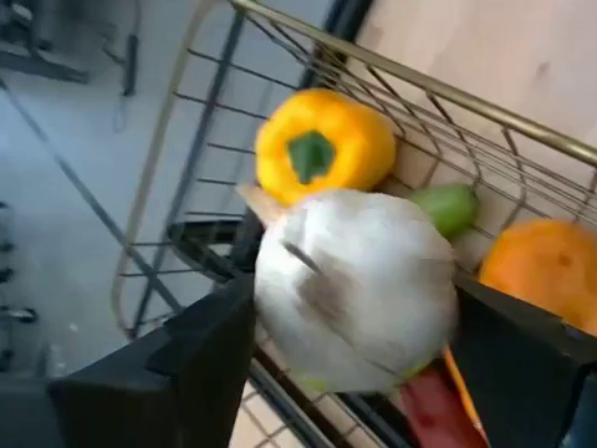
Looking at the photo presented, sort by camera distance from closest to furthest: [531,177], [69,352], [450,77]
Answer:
[531,177] < [450,77] < [69,352]

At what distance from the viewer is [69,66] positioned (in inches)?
92.04

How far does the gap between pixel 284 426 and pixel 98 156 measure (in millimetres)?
2327

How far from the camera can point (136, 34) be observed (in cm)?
199.4

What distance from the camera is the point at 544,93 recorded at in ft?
0.71

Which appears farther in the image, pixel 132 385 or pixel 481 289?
pixel 481 289

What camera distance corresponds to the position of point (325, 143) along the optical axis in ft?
0.73

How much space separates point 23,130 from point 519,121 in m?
3.58

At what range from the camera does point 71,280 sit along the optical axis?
2611 millimetres

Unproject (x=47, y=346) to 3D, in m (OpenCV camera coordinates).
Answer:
(-1.796, 0.879, 2.903)

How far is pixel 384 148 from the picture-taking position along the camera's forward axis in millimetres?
230

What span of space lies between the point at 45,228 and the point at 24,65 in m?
1.14

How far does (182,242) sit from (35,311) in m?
3.29

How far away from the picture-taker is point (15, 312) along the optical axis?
3084 millimetres

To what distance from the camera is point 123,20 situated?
205.5 centimetres

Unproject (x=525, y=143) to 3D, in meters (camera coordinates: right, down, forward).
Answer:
(0.129, -0.046, 0.225)

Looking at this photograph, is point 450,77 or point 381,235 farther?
point 450,77

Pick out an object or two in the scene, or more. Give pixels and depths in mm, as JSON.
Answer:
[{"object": "yellow pepper", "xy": [322, 144], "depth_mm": 223}, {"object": "orange pepper", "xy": [555, 280], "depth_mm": 170}]
